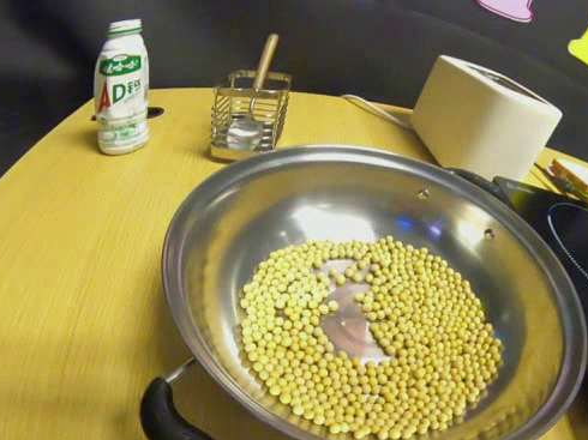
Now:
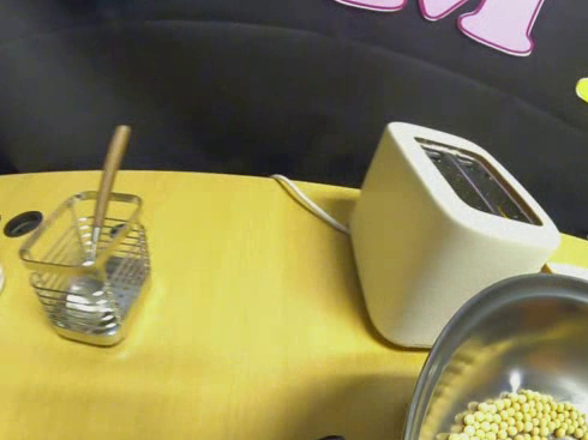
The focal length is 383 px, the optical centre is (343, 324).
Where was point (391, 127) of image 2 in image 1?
[442, 57]
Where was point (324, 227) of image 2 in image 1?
[393, 125]
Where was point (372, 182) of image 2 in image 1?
[427, 94]
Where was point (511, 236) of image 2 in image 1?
[531, 105]
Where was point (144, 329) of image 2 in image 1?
hidden
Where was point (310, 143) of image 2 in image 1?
[366, 79]
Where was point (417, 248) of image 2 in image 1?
[475, 114]
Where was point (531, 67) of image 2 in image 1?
[531, 31]
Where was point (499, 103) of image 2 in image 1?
[510, 56]
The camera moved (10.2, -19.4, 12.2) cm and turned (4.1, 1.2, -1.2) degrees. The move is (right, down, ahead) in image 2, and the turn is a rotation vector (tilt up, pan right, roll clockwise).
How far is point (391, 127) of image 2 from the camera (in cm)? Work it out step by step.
In image 1: (442, 57)
Lens distortion: too large to triangulate
Depth by eye: about 34.9 cm
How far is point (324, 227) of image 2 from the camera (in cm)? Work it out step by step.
In image 1: (393, 125)
Lens distortion: too large to triangulate
Depth by eye: about 47.1 cm
